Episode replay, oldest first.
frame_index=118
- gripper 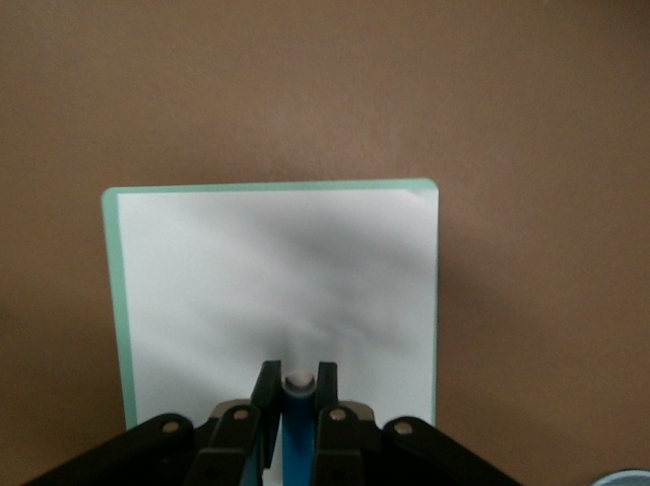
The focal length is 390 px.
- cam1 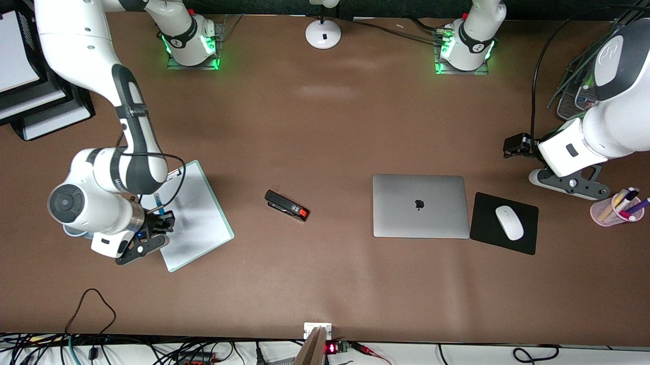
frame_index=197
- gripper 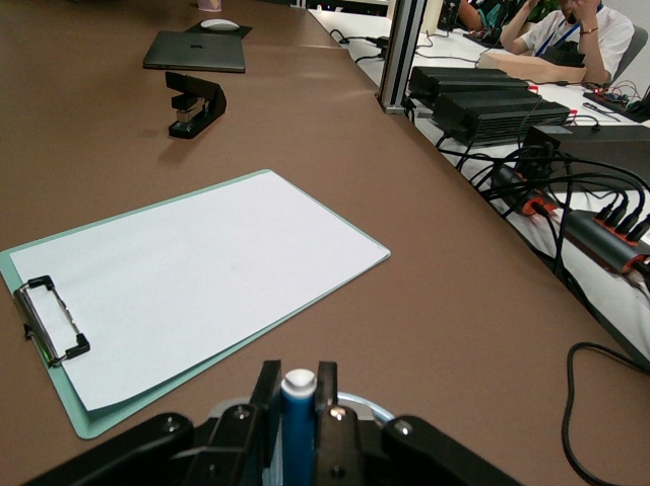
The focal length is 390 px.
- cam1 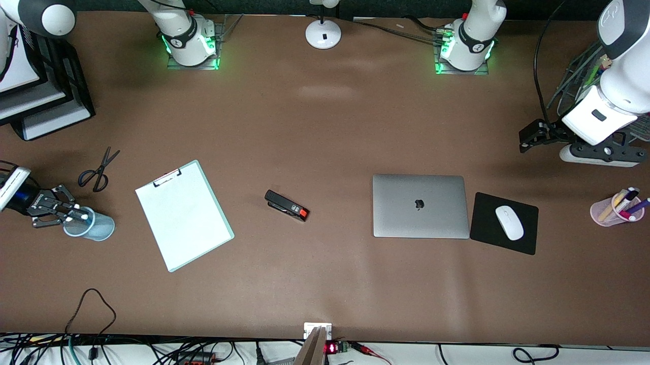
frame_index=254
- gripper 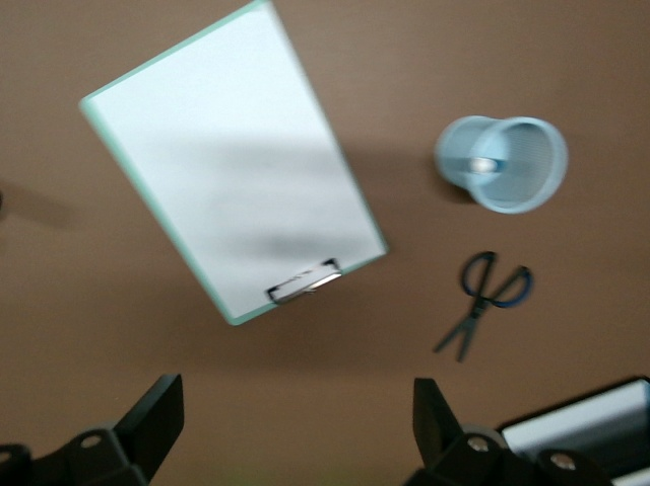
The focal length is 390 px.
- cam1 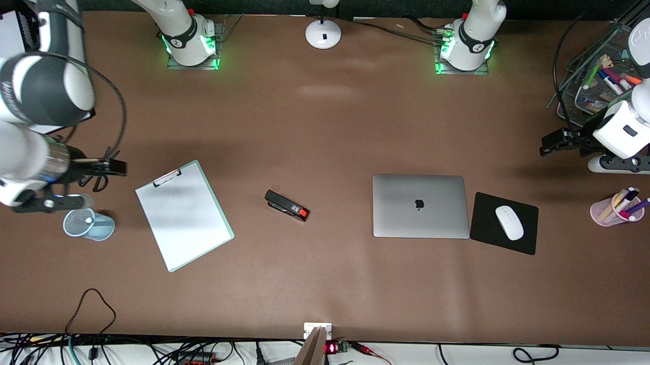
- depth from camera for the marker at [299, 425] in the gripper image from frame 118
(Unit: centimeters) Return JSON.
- {"answer_cm": 15.1}
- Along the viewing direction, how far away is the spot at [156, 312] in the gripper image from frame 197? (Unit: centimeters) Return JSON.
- {"answer_cm": 32.2}
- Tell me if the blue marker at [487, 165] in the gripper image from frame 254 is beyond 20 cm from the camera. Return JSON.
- {"answer": true}
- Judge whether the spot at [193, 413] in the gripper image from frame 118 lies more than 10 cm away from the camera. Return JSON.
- {"answer": true}
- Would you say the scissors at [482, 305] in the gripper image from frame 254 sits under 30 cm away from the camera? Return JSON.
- {"answer": false}
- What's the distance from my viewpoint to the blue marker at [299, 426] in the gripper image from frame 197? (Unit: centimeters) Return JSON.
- {"answer_cm": 13.6}
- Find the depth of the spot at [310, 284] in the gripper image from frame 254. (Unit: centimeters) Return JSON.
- {"answer_cm": 49.1}
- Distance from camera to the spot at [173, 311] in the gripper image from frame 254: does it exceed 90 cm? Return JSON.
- {"answer": false}
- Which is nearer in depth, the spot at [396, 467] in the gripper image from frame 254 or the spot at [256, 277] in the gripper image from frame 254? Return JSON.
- {"answer": "spot at [256, 277] in the gripper image from frame 254"}
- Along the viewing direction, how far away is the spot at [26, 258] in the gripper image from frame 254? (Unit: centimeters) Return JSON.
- {"answer_cm": 46.4}
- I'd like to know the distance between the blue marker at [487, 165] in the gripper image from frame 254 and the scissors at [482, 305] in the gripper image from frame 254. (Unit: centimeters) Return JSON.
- {"answer_cm": 24.2}
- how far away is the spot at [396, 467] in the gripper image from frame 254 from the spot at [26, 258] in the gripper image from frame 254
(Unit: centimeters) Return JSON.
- {"answer_cm": 59.1}
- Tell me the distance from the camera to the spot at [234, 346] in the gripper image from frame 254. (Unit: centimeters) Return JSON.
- {"answer_cm": 52.1}
